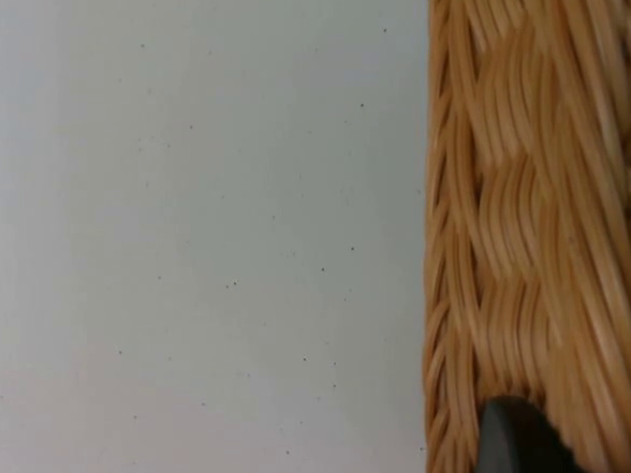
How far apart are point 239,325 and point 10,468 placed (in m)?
0.08

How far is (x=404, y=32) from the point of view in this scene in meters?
0.26

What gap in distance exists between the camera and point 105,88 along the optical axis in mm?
212

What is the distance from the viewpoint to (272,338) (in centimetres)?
22.0

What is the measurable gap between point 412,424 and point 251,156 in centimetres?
11.1

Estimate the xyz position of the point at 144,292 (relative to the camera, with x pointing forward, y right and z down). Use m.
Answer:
(0.207, -0.054, 0.018)

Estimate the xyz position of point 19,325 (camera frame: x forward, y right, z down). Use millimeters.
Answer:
(192, -86, 26)

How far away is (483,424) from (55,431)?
13.0 centimetres

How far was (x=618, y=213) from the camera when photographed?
0.295 ft

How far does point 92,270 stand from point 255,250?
0.172 feet

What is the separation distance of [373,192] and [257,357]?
74 mm

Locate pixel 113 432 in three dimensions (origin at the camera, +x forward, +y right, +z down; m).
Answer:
(0.197, -0.060, 0.059)

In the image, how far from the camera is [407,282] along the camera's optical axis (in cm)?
24.2

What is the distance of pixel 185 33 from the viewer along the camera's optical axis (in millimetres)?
225

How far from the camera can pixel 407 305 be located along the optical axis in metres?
0.24

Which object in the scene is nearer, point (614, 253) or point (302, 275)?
point (614, 253)

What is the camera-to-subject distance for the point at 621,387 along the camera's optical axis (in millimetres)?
88

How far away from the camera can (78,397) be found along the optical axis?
195mm

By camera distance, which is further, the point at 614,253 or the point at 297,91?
the point at 297,91

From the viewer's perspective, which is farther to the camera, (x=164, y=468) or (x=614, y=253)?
(x=164, y=468)

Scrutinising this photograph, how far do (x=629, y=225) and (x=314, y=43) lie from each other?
6.80 inches
